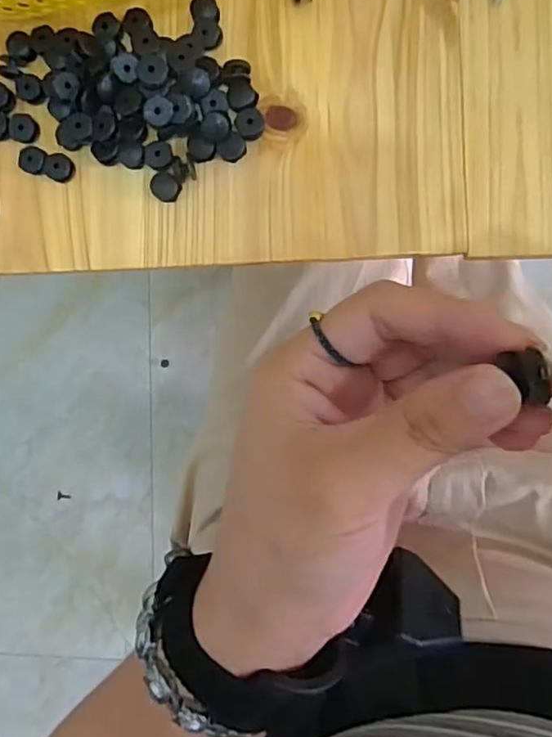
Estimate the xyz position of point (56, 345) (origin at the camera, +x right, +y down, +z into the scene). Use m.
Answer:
(-0.394, -0.043, 1.047)

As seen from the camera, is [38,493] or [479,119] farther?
[38,493]

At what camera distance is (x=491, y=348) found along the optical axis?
155 mm

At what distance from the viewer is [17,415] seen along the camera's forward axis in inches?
42.11

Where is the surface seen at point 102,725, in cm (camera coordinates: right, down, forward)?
(-6.9, 13.9, 25.2)

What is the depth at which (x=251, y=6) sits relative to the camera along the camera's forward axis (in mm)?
272

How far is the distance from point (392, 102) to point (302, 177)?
54mm

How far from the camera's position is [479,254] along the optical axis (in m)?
0.278

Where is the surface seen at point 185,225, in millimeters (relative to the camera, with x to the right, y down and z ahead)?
(-44, -70, 283)

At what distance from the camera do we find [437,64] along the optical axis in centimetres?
27.1

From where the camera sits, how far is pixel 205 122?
0.263 meters

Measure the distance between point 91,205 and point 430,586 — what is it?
223mm

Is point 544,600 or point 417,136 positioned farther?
point 544,600

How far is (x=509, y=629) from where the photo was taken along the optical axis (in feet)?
1.096

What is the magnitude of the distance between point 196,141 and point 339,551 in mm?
196

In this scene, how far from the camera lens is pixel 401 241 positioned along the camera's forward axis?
27.9cm

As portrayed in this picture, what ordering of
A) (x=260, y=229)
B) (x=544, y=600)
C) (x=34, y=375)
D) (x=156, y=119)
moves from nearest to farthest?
1. (x=156, y=119)
2. (x=260, y=229)
3. (x=544, y=600)
4. (x=34, y=375)

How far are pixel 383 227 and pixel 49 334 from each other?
34.94 inches

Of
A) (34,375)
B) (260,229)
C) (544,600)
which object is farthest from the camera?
(34,375)

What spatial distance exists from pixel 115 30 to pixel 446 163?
0.169 m

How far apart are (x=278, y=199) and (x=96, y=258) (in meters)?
0.095

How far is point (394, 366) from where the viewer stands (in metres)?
0.189
